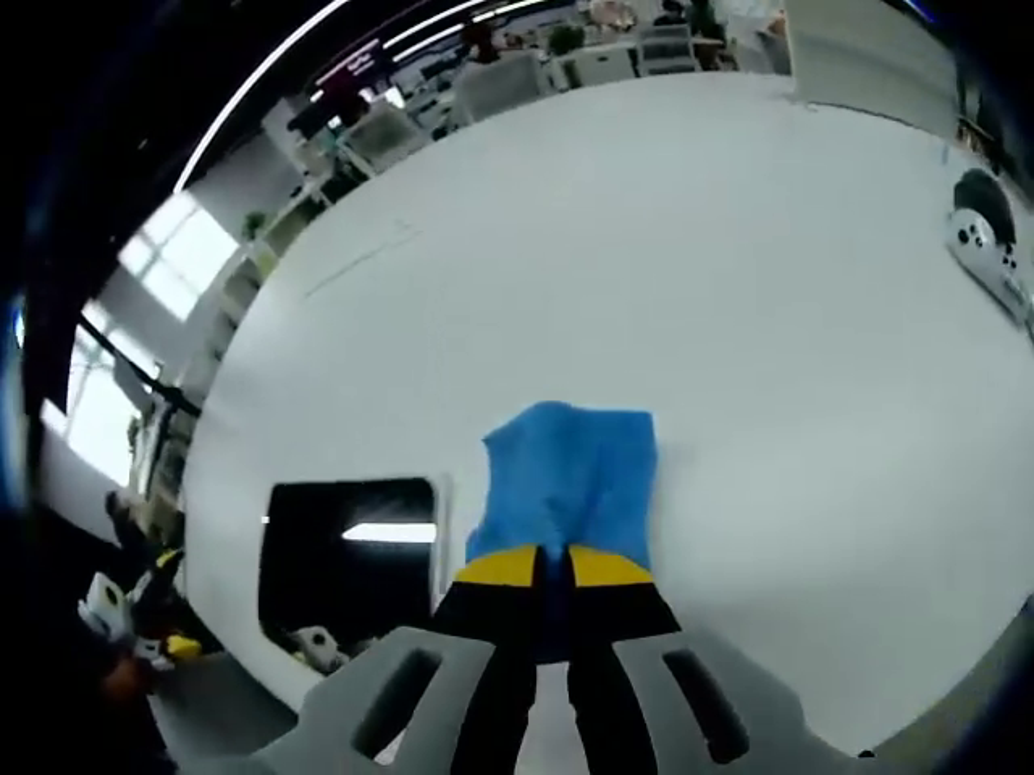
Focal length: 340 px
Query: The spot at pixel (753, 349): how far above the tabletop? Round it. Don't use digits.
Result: zero centimetres
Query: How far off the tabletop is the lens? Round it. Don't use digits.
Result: sixteen centimetres
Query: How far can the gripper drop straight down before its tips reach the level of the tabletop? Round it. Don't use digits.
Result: three centimetres
